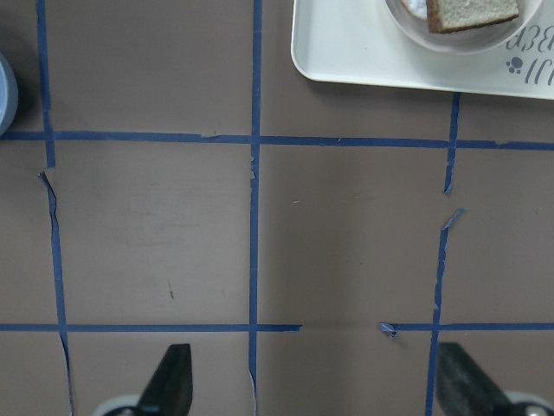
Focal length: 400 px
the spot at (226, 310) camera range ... 51.3 centimeters
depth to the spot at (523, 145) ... 49.1 centimeters
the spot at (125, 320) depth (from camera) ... 50.9 centimeters
